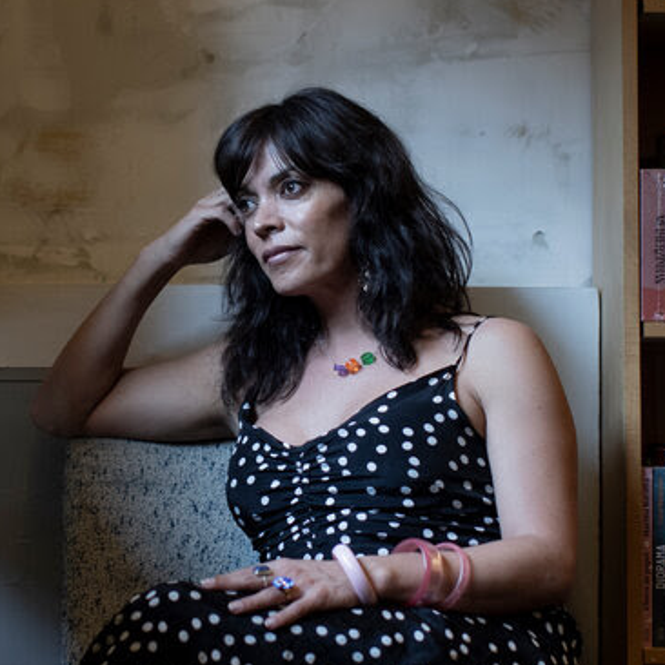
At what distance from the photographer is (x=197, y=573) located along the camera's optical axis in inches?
77.2

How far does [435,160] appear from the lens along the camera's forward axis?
212 cm

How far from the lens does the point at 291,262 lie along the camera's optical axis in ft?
5.75

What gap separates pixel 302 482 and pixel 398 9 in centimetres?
84

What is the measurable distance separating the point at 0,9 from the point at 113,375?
655 millimetres

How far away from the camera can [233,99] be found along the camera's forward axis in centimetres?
211

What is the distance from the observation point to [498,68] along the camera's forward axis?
2.13 meters

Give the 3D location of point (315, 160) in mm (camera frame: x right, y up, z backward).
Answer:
(-23, 229, -1735)

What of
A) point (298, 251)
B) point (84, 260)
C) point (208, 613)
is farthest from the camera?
point (84, 260)

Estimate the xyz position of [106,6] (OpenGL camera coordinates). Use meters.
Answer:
(-0.37, 0.53, -2.10)

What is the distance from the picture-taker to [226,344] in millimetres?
1913

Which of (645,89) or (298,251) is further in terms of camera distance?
(645,89)

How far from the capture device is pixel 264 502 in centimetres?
175

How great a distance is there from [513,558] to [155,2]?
1.10 m

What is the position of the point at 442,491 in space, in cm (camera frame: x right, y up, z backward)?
(14, -20, -167)

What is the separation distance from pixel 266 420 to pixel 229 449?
0.16 metres

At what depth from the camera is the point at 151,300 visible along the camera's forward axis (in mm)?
1898

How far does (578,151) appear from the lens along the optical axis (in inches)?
83.7

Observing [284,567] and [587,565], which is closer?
[284,567]

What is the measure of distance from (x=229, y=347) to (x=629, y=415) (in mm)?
584

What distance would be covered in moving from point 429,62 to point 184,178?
442 millimetres

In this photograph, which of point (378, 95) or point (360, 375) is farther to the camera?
point (378, 95)

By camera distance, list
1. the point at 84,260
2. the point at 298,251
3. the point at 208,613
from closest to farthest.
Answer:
1. the point at 208,613
2. the point at 298,251
3. the point at 84,260
